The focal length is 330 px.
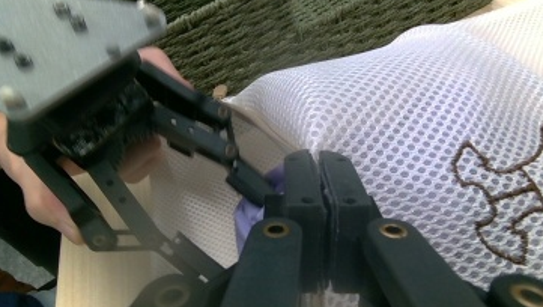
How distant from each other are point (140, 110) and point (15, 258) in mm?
1397

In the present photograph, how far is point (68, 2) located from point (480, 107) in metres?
0.182

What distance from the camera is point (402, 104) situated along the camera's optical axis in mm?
152

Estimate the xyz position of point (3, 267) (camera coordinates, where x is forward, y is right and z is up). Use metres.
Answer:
(1.187, -0.946, -0.403)

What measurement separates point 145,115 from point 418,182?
13.4cm

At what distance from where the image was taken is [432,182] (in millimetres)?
130

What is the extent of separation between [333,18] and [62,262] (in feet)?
1.041

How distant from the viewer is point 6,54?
104 mm

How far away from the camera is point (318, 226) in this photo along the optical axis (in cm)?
7.8

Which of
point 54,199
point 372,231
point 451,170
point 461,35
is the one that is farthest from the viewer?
point 461,35

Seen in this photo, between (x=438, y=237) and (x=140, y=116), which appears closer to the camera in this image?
(x=438, y=237)

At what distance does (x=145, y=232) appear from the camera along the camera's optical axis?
0.154 m

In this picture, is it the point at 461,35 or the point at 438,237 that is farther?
the point at 461,35

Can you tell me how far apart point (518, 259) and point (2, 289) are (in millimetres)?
581

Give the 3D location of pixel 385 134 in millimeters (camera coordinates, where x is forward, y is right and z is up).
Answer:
(138, 49, 8)

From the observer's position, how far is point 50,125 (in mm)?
147

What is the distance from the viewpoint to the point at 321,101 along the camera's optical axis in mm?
141

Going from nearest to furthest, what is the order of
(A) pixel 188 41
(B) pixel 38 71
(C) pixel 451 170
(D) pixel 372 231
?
(D) pixel 372 231 → (B) pixel 38 71 → (C) pixel 451 170 → (A) pixel 188 41

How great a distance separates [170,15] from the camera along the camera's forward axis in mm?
467

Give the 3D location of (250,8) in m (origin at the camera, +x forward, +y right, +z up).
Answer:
(0.255, -0.016, 0.113)

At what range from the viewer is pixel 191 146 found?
0.603ft

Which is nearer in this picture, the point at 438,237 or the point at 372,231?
the point at 372,231

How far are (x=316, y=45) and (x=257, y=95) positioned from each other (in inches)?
5.59
